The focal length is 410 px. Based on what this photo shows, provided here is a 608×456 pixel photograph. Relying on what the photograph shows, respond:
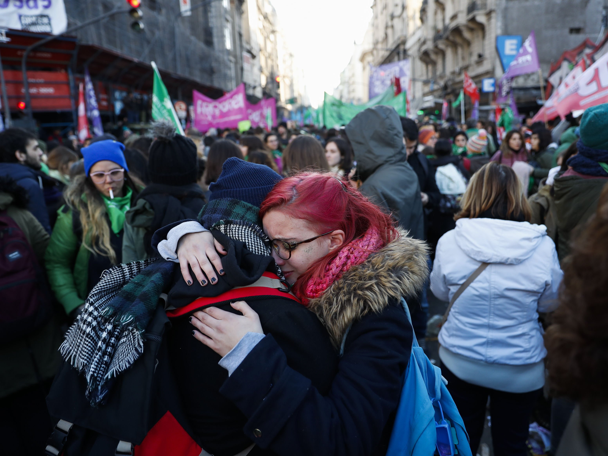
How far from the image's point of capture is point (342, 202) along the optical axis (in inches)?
56.8

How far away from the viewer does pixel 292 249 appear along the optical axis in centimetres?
139

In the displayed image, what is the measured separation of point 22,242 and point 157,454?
1897 millimetres

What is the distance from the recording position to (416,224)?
3.50 metres

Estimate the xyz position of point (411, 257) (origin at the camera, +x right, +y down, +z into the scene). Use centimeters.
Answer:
(36, 10, 136)

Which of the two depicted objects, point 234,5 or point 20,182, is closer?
point 20,182

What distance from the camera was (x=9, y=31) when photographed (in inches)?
457

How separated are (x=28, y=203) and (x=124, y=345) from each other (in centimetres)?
220

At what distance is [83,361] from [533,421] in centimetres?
333

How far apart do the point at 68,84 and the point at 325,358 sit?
1706 centimetres

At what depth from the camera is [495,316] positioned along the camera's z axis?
7.38ft

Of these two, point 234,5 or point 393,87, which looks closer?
point 393,87

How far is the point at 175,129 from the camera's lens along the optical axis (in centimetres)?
278

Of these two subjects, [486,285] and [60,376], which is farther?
[486,285]

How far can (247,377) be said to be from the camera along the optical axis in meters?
1.04

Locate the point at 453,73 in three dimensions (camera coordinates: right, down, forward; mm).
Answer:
(12263, -12675, 33261)

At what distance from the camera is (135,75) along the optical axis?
64.5ft

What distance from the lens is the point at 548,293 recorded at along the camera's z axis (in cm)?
224

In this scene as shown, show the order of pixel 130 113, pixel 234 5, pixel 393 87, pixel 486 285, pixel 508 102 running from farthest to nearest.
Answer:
pixel 234 5 → pixel 130 113 → pixel 508 102 → pixel 393 87 → pixel 486 285

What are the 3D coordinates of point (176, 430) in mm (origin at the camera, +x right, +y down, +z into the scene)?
(-365, 581, 1160)

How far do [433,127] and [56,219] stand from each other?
701 cm

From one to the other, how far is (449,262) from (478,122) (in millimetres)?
9540

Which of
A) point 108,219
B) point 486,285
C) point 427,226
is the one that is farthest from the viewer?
point 427,226
